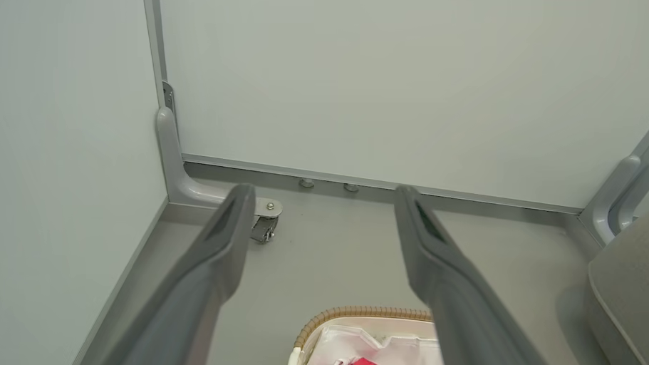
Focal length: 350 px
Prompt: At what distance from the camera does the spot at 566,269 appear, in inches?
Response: roughly 30.1 inches

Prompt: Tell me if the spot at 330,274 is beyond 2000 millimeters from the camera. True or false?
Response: false

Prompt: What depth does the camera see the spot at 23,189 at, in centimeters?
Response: roughly 27.8 centimeters

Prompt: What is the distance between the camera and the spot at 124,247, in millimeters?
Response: roughly 483 millimeters

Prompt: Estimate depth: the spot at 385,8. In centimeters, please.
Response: roughly 54.9 centimeters

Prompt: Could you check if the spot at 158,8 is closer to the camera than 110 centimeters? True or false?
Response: true

